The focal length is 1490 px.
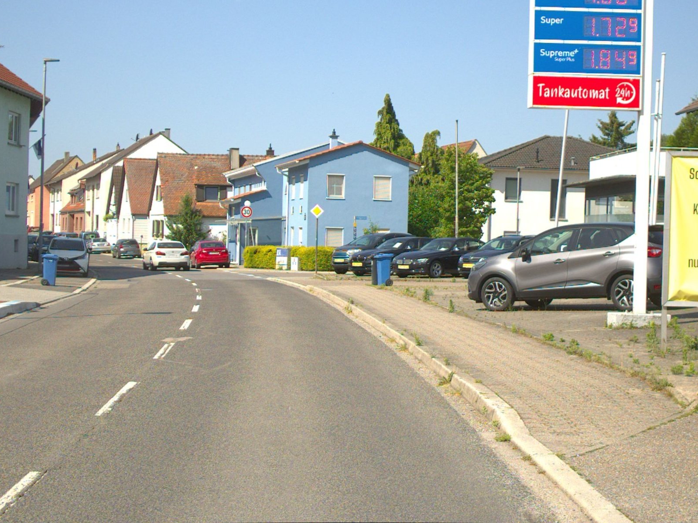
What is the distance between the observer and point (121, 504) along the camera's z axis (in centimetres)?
840

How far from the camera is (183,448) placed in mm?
10647

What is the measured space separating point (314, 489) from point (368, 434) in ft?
8.65

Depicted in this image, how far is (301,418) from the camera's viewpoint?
40.7ft

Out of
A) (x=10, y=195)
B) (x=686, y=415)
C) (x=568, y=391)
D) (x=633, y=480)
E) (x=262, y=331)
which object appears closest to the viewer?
(x=633, y=480)

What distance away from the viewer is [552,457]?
10060 mm

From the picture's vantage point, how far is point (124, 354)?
1905 cm

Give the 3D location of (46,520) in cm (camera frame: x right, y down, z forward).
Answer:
(-160, 137, 793)

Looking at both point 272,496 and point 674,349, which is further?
point 674,349

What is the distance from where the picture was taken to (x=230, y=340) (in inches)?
849

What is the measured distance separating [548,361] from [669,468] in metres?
6.96

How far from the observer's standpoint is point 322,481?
926cm

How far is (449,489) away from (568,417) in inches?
124

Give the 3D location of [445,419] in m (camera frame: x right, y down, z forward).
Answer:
(0.80, 1.30, 12.37)

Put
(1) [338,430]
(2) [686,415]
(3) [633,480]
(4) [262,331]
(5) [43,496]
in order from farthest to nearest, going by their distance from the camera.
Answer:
(4) [262,331], (2) [686,415], (1) [338,430], (3) [633,480], (5) [43,496]

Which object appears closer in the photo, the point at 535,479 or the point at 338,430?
the point at 535,479

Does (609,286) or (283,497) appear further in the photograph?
(609,286)

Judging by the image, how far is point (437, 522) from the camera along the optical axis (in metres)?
8.01

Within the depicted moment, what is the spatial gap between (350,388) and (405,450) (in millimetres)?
4120

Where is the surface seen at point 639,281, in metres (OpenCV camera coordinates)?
(5.04, 0.35, 25.95)

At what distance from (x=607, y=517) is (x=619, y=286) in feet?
60.3

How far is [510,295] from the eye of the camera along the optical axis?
27.4 m

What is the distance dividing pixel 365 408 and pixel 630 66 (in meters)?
10.0
